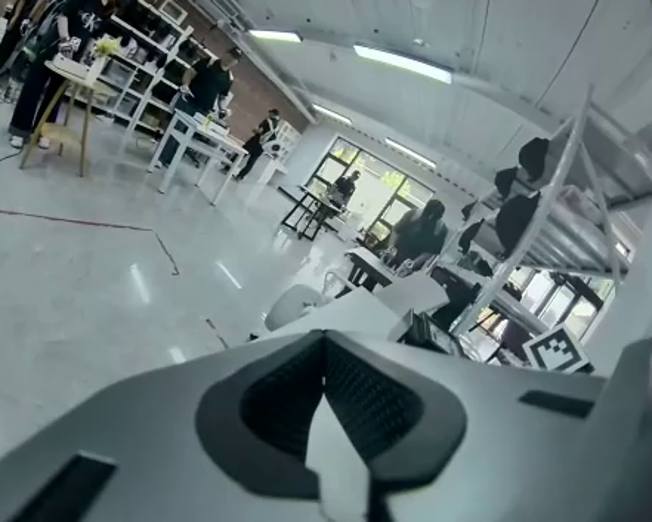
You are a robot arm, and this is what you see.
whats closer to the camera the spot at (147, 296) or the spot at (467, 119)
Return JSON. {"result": "spot at (147, 296)"}
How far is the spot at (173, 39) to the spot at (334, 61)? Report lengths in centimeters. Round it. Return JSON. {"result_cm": 267}
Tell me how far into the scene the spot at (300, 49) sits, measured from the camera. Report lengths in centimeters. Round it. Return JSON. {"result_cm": 279}
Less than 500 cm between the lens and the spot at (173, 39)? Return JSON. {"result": true}
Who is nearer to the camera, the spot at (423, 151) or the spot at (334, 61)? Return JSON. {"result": "spot at (334, 61)"}
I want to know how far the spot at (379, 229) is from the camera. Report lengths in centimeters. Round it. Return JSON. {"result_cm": 452}
